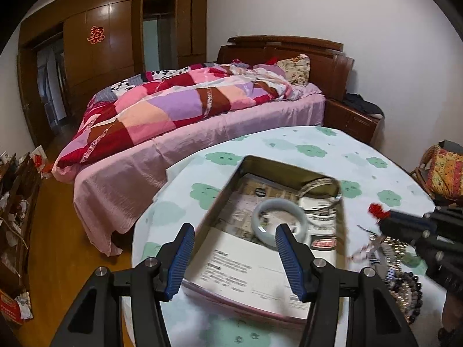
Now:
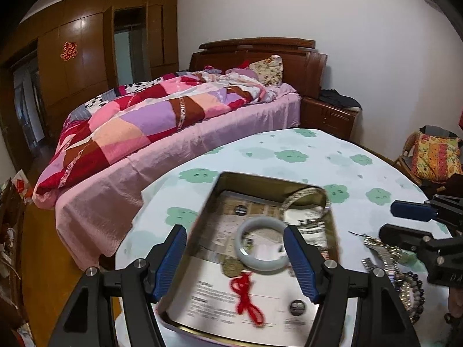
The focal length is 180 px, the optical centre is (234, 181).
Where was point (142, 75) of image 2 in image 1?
[169, 63]
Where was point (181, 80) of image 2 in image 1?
[209, 71]
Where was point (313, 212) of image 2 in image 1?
[326, 202]
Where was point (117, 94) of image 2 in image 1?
[144, 79]
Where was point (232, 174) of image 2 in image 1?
[256, 158]
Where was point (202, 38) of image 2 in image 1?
[231, 31]
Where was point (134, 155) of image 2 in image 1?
[159, 138]
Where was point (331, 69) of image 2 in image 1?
[357, 74]
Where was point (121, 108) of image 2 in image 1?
[148, 92]
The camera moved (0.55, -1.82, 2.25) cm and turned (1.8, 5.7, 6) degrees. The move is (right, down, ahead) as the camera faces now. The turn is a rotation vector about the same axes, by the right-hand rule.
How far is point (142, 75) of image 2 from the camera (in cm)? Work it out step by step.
In image 1: (169, 63)
Lens distortion: too large to triangulate
Depth by eye ≈ 259.0 cm
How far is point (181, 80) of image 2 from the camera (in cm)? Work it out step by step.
In image 1: (209, 71)
Lens distortion: too large to triangulate
Depth by eye ≈ 114.1 cm
